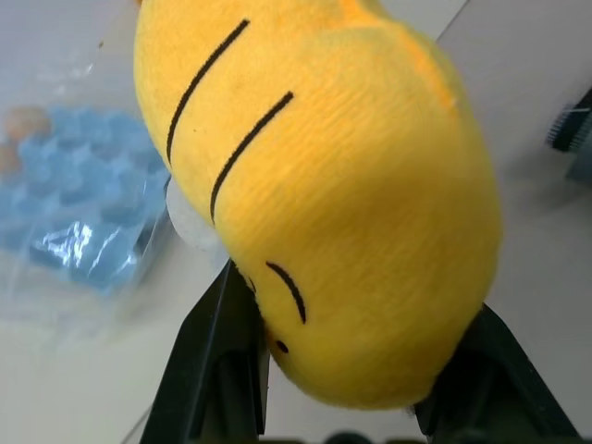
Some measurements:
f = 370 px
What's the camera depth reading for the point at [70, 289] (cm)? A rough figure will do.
26 cm.
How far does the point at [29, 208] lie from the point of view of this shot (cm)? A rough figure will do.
31 cm.
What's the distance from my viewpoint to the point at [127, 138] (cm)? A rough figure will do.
31 cm.
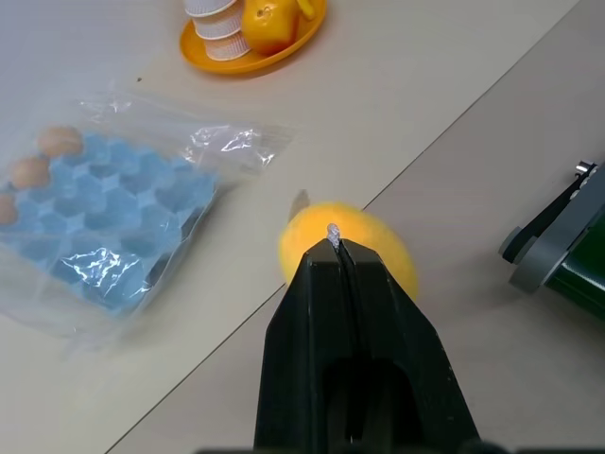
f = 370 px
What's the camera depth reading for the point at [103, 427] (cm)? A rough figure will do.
27 cm.
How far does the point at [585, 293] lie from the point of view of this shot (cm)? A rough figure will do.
18 cm.
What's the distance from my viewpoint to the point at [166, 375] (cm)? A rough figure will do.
28 cm.
